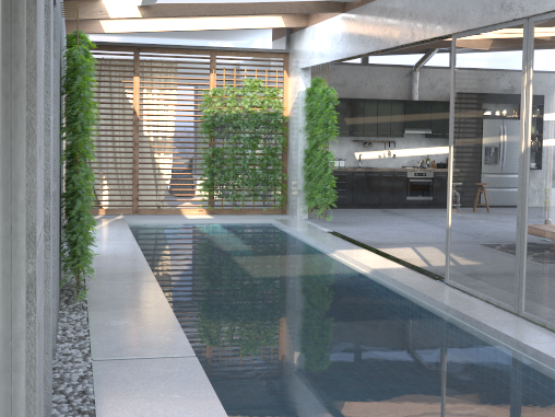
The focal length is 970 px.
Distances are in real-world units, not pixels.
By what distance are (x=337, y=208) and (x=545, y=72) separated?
11.9m

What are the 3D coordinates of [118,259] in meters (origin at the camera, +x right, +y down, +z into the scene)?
(-1.94, 0.63, 12.04)

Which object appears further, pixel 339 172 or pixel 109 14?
pixel 339 172

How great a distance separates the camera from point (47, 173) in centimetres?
518

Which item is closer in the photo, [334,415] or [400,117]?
[334,415]

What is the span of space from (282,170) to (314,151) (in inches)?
67.0

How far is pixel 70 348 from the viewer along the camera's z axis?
7.32 m

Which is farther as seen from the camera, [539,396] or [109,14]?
[109,14]

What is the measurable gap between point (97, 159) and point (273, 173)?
3292 millimetres

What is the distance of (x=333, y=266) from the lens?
12254 millimetres

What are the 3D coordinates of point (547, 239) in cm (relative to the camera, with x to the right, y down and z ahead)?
(235, 27, 829)

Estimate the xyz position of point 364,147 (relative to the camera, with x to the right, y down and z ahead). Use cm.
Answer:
(186, -131, 2066)

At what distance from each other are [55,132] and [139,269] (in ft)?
14.9

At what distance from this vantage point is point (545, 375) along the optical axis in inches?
273

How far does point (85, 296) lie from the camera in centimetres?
889

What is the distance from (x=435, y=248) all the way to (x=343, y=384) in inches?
286

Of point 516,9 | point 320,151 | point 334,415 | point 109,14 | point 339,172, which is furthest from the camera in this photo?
point 339,172

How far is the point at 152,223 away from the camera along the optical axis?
17.1 metres

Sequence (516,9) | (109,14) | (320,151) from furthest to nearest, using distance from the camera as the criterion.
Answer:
(320,151) → (109,14) → (516,9)

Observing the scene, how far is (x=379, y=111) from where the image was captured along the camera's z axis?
20299mm

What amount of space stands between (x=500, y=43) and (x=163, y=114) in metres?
9.86

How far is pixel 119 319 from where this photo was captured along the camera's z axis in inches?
333

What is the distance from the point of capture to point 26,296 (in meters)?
3.23
